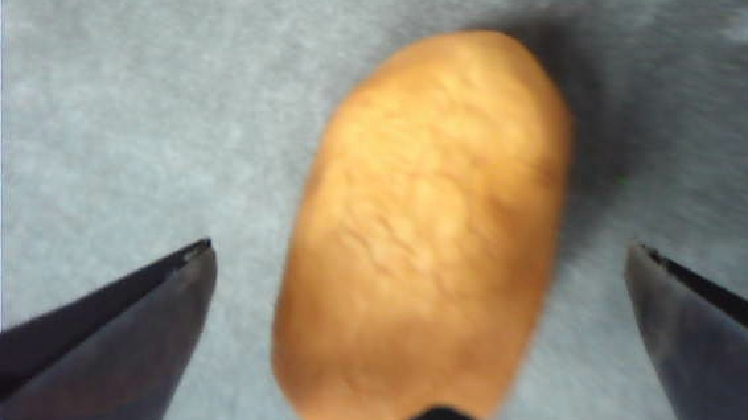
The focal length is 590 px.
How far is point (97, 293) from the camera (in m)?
0.10
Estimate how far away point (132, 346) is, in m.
0.10
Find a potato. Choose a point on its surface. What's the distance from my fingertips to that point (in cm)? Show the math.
Where the fingertips would meet: at (433, 255), depth ≈ 13.4 cm
Potato: at (420, 254), depth ≈ 10.8 cm
Ahead = object depth - fingertip depth = 10.8 - 13.4 = -2.6 cm
Right of the fingertips ≈ -0.2 cm
Down from the fingertips ≈ -0.5 cm
Total distance = sqrt(ahead^2 + right^2 + down^2) = sqrt((-2.6)^2 + (-0.2)^2 + (-0.5)^2) = 2.7 cm
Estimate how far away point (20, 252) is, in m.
0.17
